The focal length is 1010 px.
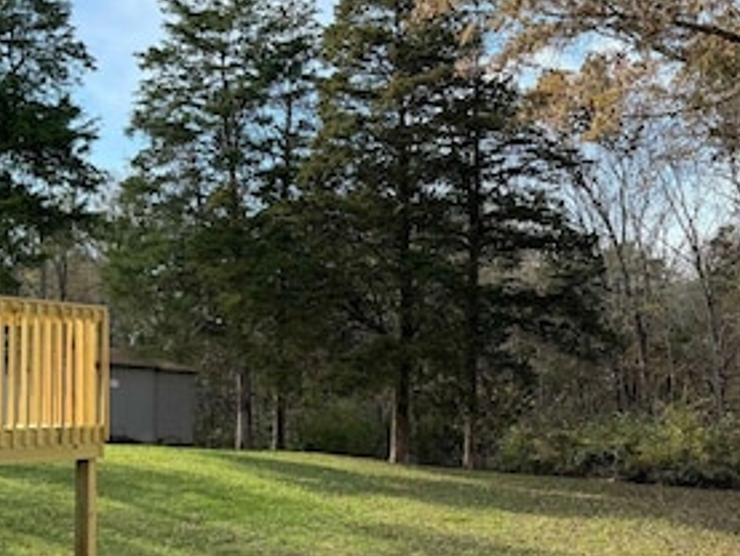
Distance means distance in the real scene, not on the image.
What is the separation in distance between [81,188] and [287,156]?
491 cm

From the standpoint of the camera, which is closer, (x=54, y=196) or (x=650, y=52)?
(x=650, y=52)

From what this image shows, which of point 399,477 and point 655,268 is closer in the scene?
point 399,477

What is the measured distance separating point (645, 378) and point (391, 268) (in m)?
7.98

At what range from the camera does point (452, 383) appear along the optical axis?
21.6 meters

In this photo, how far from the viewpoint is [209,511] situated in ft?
46.6

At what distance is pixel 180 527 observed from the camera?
13.3m

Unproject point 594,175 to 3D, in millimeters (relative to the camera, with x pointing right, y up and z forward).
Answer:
(5551, 2491, 25269)

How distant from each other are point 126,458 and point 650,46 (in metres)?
10.8

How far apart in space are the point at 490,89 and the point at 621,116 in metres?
7.90

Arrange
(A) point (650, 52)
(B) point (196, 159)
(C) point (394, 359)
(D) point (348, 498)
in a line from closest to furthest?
(A) point (650, 52)
(D) point (348, 498)
(C) point (394, 359)
(B) point (196, 159)

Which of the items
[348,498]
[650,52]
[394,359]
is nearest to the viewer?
[650,52]

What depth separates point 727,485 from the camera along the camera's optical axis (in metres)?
18.6

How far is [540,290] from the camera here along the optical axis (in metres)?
21.7

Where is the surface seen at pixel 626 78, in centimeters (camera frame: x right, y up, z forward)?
(323, 247, 1298)

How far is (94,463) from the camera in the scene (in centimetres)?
764

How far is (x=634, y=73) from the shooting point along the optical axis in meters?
13.0

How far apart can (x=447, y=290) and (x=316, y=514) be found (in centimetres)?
738

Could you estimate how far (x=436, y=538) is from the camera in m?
13.7

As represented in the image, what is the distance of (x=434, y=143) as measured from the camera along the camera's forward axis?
20937 millimetres

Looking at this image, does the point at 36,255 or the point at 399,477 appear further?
the point at 36,255

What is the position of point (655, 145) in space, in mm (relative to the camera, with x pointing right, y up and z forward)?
(4218, 1918, 15098)

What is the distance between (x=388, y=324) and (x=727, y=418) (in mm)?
7218
